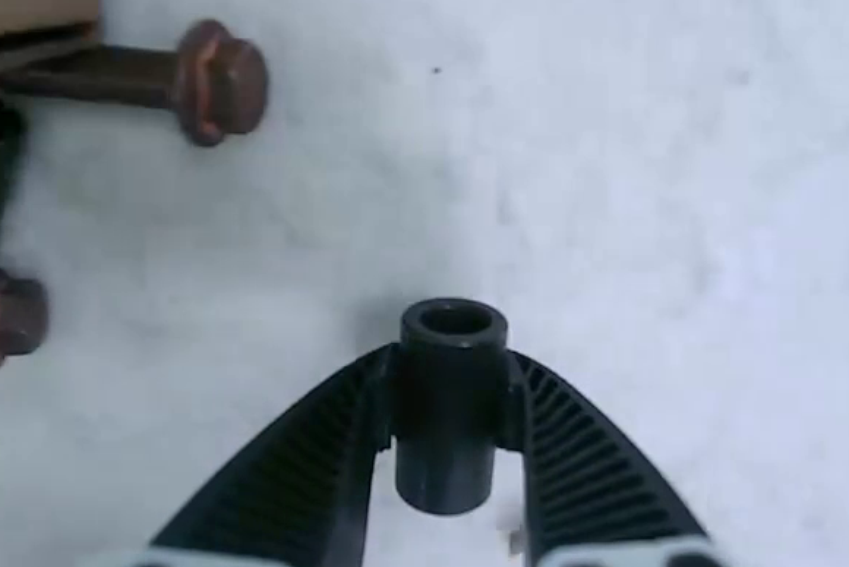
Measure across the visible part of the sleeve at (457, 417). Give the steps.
Real size ≈ 4.0 cm
Edge pixels: (455, 515), (460, 300)
Apparent size = √((460 - 455)² + (515 - 300)²) = 215 px
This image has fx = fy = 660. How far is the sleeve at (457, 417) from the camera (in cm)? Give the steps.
Depth = focal length · real size / apparent size = 660 · 4.0 / 215 = 12.3 cm
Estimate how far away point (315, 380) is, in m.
0.151
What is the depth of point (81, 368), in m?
0.153
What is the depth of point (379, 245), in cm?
13.6
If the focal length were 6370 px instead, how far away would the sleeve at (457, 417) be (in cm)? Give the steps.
Depth = focal length · real size / apparent size = 6370 · 4.0 / 215 = 118.5 cm
